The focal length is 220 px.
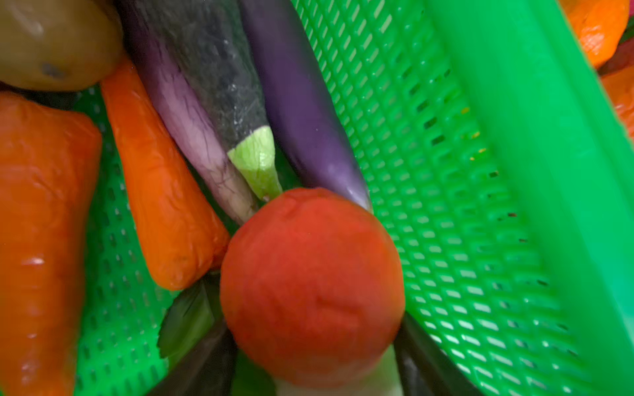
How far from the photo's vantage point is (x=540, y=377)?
0.078 metres

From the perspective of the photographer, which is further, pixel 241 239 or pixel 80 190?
pixel 80 190

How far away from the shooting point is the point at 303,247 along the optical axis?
0.066 metres

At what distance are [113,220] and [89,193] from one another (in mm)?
18

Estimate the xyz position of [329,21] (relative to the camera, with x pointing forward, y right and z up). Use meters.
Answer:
(0.112, 0.007, 0.084)

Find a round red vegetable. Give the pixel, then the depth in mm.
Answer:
[312,284], 64 mm

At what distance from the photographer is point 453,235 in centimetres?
9.0

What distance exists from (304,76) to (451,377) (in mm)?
122

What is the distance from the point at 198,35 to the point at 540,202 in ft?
0.420

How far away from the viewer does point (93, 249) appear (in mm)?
118

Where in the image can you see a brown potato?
(52, 45)

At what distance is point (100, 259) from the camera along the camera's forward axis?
0.118 meters

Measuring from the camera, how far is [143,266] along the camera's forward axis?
0.394 ft

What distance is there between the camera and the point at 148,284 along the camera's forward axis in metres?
0.120

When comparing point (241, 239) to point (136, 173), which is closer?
point (241, 239)

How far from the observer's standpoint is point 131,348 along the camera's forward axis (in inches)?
4.57

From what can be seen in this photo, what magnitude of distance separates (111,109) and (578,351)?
200 millimetres

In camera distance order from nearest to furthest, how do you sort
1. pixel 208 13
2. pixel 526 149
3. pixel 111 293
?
pixel 526 149, pixel 208 13, pixel 111 293

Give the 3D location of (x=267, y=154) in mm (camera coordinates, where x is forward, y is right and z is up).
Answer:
(98, -22, 18)
